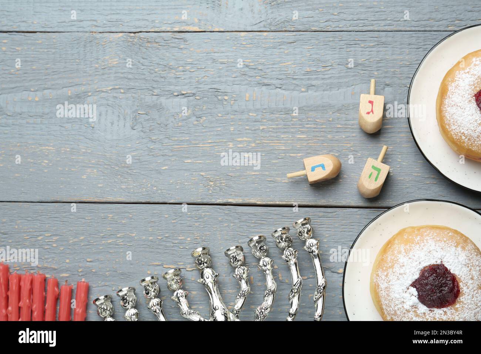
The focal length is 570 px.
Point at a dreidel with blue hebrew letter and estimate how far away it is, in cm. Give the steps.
Position in the image: (319, 168)
Edges: (287, 176), (340, 163)
Size in the image = √((340 - 287)² + (176 - 163)²) = 55 px
True size ≈ 4.5 cm
Depth = focal length × true size / size in the image = 570 × 4.5 / 55 = 46.6 cm
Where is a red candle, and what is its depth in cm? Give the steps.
Position in the image: (14, 296)
Edges: (13, 320), (14, 271)
Size in the image = √((14 - 13)² + (320 - 271)²) = 49 px
True size ≈ 4.1 cm
Depth = focal length × true size / size in the image = 570 × 4.1 / 49 = 47.7 cm
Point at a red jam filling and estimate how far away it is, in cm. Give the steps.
Position in the image: (437, 286)
Edges: (420, 272), (454, 302)
Size in the image = √((454 - 420)² + (302 - 272)²) = 45 px
True size ≈ 3.4 cm
Depth = focal length × true size / size in the image = 570 × 3.4 / 45 = 43.1 cm
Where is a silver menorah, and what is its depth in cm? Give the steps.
Position in the image: (239, 275)
Edges: (97, 310), (320, 262)
Size in the image = √((320 - 97)² + (310 - 262)²) = 228 px
True size ≈ 18.5 cm
Depth = focal length × true size / size in the image = 570 × 18.5 / 228 = 46.2 cm
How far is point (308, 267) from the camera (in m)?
0.481
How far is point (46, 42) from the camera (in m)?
0.513
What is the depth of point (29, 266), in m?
0.495
